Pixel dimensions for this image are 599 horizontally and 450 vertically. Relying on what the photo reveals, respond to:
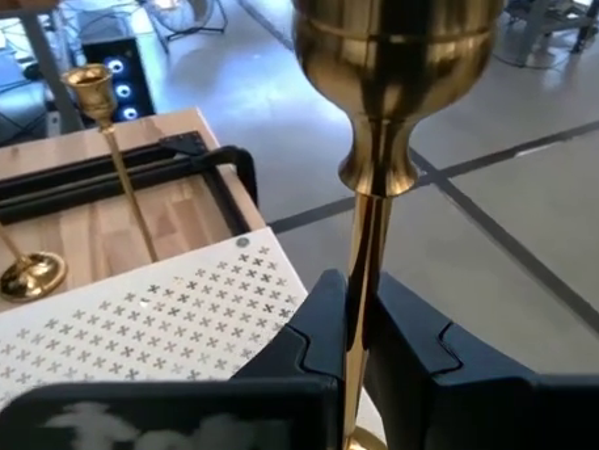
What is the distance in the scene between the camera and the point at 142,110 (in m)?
2.111

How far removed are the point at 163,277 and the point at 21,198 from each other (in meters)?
0.367

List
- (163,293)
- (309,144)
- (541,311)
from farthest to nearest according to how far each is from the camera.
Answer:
1. (309,144)
2. (541,311)
3. (163,293)

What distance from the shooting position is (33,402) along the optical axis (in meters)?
0.035

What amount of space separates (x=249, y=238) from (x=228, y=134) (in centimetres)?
198.8

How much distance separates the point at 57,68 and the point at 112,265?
117.3cm

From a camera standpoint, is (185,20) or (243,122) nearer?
(243,122)

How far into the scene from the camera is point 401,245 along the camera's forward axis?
64.51 inches

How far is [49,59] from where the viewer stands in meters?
1.347

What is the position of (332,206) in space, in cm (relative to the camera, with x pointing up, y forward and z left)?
(7.8, 181.0, -14.2)

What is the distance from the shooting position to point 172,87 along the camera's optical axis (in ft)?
8.545

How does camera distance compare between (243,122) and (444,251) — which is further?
(243,122)

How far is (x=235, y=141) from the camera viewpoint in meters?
2.185

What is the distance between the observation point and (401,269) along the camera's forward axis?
1559mm

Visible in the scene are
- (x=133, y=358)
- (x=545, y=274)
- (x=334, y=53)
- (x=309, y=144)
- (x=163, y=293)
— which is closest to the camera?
(x=334, y=53)

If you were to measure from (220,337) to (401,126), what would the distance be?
0.222 m

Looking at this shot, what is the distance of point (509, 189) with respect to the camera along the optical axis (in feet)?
6.124

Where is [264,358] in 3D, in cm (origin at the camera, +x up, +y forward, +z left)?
(-2.0, 6.5, 0.5)

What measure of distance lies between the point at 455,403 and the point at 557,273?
1.748 m

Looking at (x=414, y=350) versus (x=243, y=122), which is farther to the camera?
(x=243, y=122)

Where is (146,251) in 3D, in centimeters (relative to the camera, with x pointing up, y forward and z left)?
(-3.0, 50.4, 17.7)

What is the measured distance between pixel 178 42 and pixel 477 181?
2350 mm

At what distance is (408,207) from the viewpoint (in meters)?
1.791
